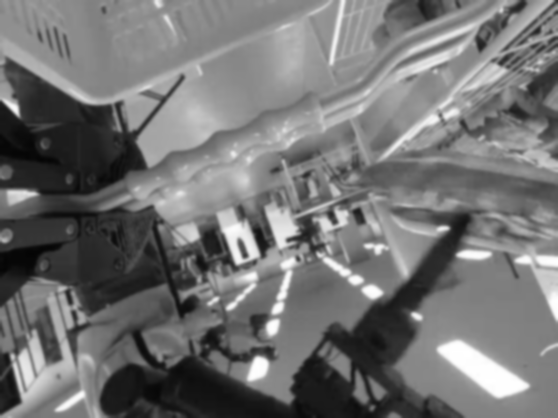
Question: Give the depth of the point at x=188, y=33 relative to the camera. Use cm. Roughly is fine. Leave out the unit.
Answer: 31

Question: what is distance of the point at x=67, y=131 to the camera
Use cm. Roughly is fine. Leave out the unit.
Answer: 14

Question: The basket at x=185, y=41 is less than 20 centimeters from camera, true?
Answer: no

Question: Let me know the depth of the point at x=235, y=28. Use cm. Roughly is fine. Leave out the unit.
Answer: 31

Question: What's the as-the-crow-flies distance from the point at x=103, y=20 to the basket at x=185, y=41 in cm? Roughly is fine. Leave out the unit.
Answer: 7

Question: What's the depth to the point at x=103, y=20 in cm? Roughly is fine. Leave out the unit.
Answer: 31

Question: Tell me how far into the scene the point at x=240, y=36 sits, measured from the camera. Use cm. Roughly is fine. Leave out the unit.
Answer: 31

